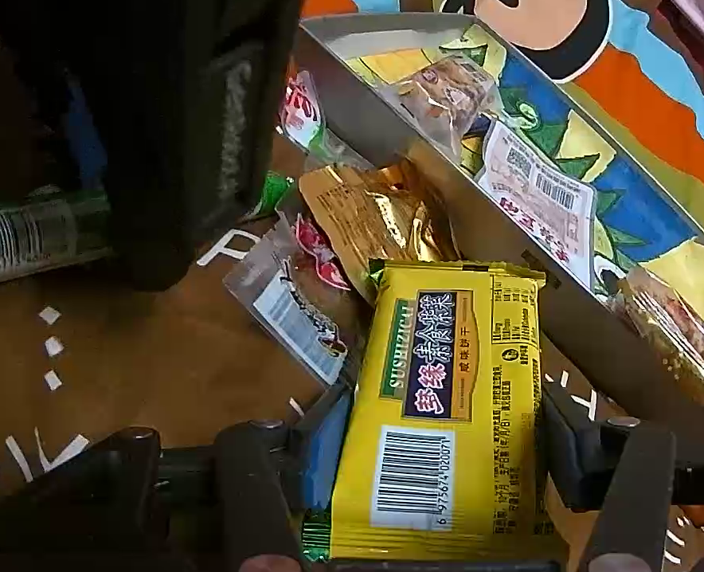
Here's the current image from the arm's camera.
For this image, determine the depth of the yellow snack packet located at [440, 407].
=> 5.2 inches.
How far are the spot at pixel [575, 161] and the yellow snack packet located at [440, 407] from each other?
=> 15.2 inches.
Now find how far the spot at pixel [576, 265] is from the spot at pixel [462, 550].
=> 10.5 inches.
What distance is the spot at pixel [576, 265] from the camera at?
=> 13.4 inches.
Need to know how much deeper the spot at pixel [359, 154] is than the spot at pixel [134, 197].
=> 8.1 inches.
